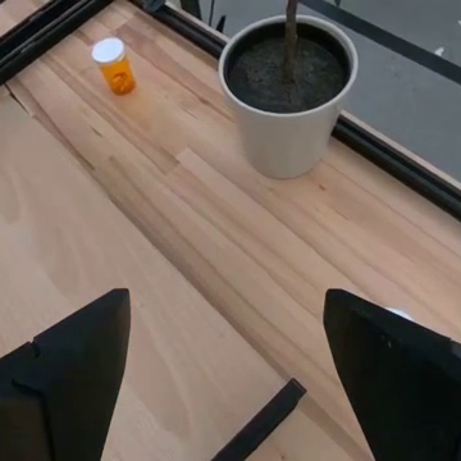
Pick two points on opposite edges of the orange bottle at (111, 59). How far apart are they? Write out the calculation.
Actual span: about 7.4 cm
Edges: (105, 40), (122, 94)
Apparent span = sqrt((122 - 105)^2 + (94 - 40)^2) = 57 px
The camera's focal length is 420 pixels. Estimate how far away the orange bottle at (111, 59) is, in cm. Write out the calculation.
Depth = focal length * actual span / apparent span = 420 * 7.4 / 57 = 54.5 cm
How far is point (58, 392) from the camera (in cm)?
6.2
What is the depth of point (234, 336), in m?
0.287
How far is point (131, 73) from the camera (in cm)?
59.9
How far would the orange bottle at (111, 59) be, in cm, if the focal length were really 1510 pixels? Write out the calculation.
Depth = focal length * actual span / apparent span = 1510 * 7.4 / 57 = 196.0 cm
